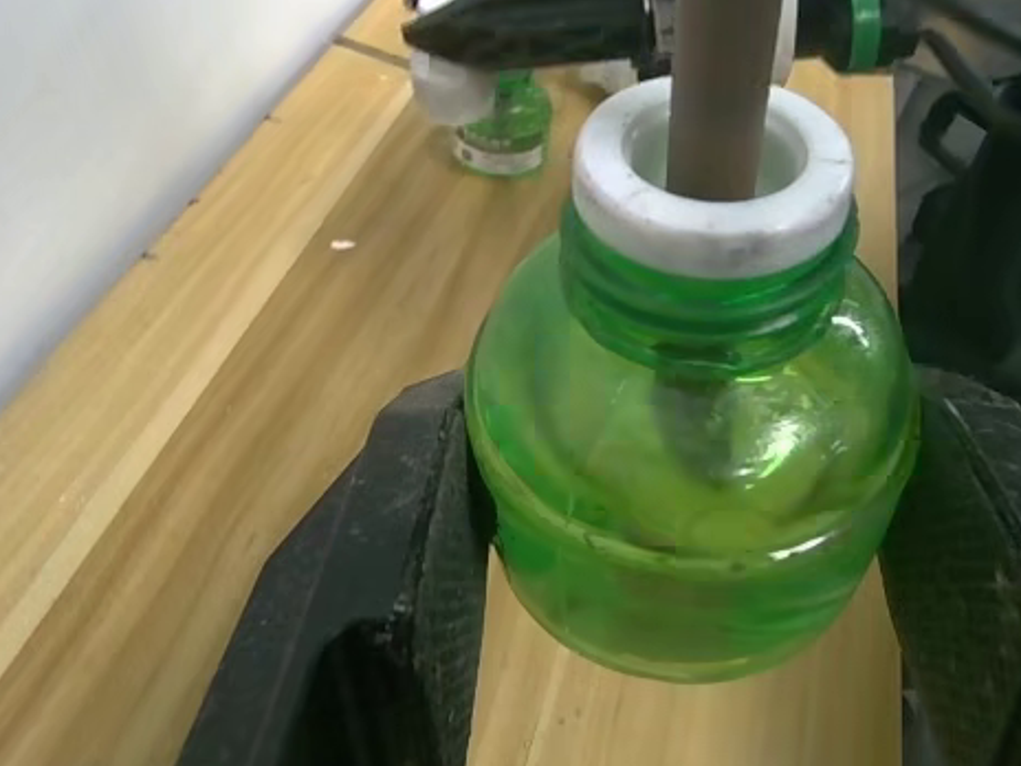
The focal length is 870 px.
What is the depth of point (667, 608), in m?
0.07
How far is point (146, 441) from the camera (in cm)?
26.1
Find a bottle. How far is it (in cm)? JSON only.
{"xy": [689, 401], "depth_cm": 6.9}
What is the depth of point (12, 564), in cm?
23.1
